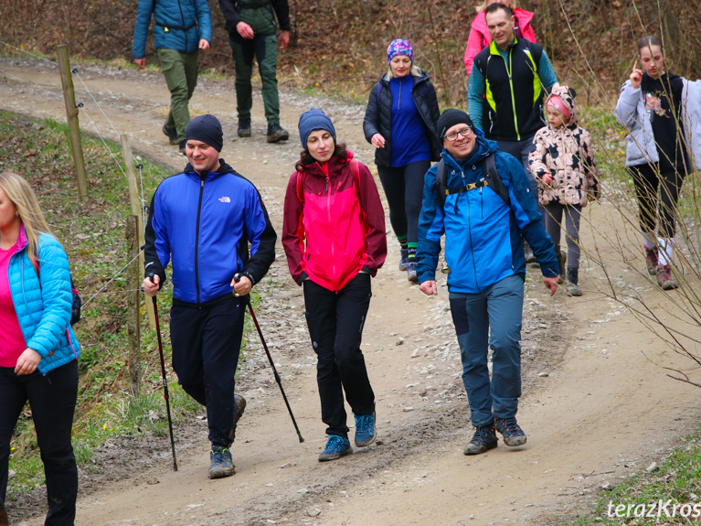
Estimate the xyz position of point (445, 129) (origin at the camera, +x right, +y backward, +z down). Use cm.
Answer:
(63, -1080, -88)

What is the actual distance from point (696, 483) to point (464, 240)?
8.56ft

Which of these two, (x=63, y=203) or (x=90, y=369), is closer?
(x=90, y=369)

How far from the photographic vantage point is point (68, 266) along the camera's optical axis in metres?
9.35

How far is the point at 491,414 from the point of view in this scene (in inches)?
428

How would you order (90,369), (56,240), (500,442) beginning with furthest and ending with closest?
(90,369)
(500,442)
(56,240)

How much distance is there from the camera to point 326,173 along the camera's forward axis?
11.1 metres

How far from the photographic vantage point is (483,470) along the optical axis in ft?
33.5

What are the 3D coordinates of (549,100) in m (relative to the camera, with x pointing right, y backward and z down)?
(1.87, -15.42, -1.53)

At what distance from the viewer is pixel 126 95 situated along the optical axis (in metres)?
35.6

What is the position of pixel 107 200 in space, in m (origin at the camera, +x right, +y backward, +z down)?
(-3.49, -23.59, -0.89)

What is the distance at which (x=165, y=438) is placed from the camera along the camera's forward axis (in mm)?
13342

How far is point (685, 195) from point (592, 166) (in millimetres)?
7393

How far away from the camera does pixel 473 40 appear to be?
60.0 ft

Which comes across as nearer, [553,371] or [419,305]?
[553,371]

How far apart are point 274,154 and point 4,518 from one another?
19979 mm

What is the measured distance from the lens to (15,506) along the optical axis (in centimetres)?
1122

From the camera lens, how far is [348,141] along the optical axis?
2931cm

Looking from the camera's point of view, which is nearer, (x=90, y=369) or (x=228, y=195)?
(x=228, y=195)

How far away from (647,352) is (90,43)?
38270 millimetres

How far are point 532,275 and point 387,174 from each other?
93.9 inches

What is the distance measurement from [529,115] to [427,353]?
275 centimetres

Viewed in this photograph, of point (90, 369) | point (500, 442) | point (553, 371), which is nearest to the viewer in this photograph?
point (500, 442)
